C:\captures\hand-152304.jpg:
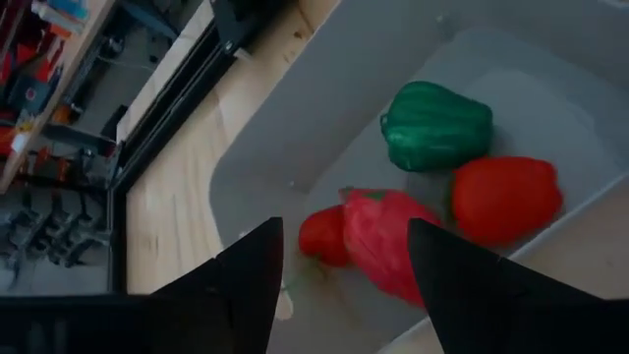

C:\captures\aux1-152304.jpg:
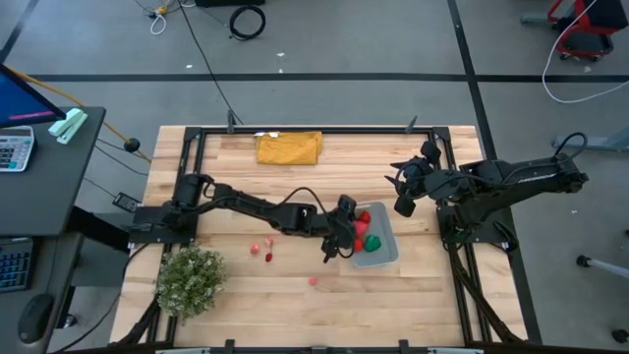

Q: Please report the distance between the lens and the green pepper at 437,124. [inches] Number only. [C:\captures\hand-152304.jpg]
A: 6.4
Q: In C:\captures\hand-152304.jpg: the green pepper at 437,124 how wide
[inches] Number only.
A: 2.3
